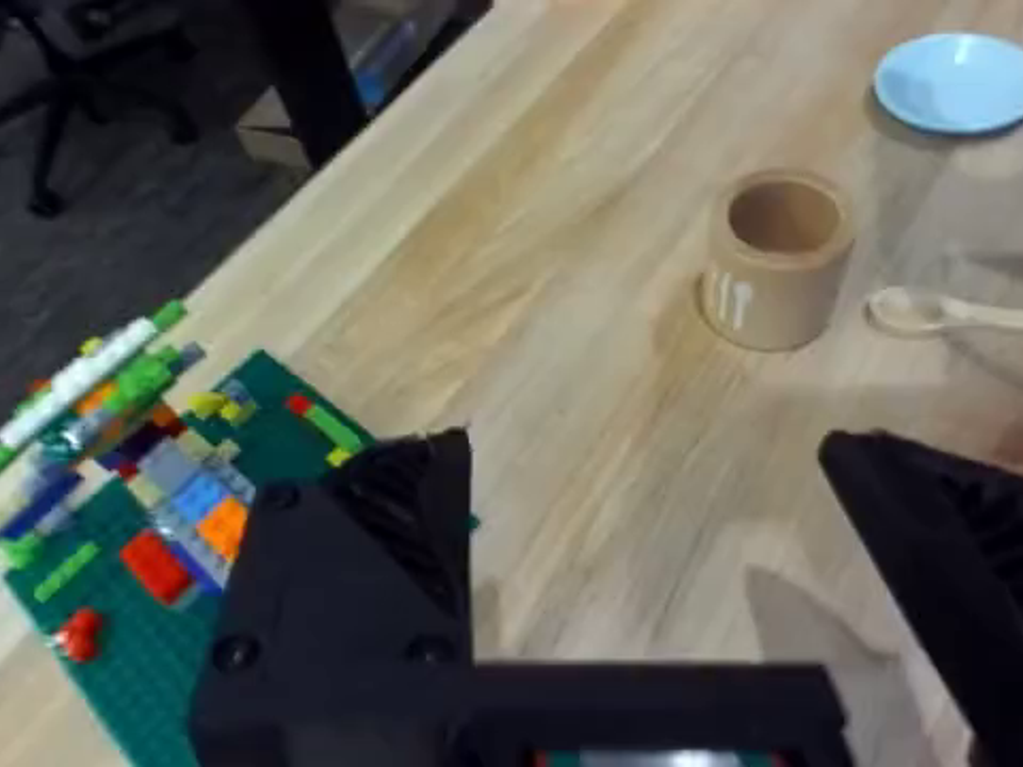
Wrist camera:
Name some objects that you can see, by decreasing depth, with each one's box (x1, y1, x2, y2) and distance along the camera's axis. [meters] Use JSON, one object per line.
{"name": "brown cup", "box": [699, 170, 855, 352], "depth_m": 0.354}
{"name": "red lego brick", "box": [119, 528, 192, 605], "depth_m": 0.327}
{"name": "green lego baseplate", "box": [4, 352, 373, 767], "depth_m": 0.318}
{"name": "orange lego brick", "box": [196, 496, 249, 560], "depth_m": 0.271}

